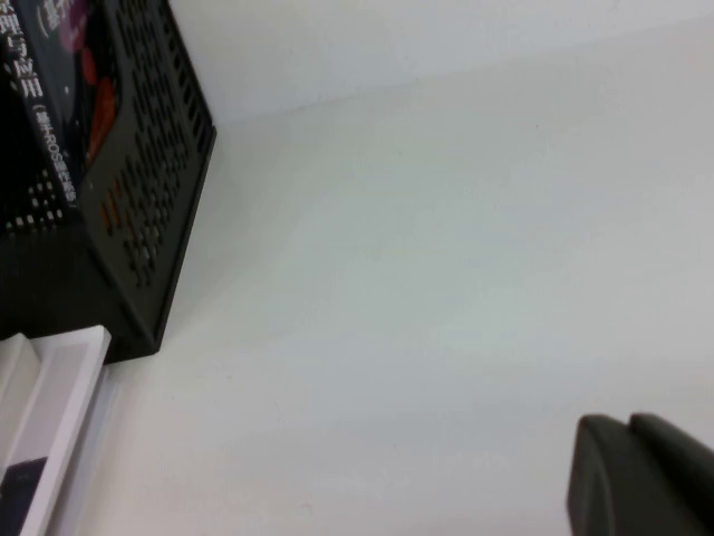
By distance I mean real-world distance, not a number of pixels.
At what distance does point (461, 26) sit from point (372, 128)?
0.114 meters

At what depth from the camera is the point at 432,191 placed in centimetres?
44.6

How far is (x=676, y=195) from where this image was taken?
1.298 ft

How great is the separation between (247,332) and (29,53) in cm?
17.3

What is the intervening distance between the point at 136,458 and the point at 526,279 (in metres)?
0.218

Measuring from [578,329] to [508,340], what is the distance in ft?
0.111

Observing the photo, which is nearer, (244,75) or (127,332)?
(127,332)

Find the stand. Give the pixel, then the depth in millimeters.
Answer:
[144, 190], 401 millimeters

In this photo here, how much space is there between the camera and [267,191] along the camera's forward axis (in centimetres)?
48.4

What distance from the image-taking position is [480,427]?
302 millimetres

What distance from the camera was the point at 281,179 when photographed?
494 millimetres

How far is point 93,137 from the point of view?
36.5 cm

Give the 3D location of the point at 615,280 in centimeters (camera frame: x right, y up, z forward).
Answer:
(13.5, 0.1, 35.4)

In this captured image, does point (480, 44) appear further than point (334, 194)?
Yes

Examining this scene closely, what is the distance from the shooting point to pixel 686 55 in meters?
0.517

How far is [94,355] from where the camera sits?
34.9 centimetres

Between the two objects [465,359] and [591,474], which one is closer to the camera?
[591,474]

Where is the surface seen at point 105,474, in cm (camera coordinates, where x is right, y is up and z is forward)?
(-11.7, -9.0, 32.1)
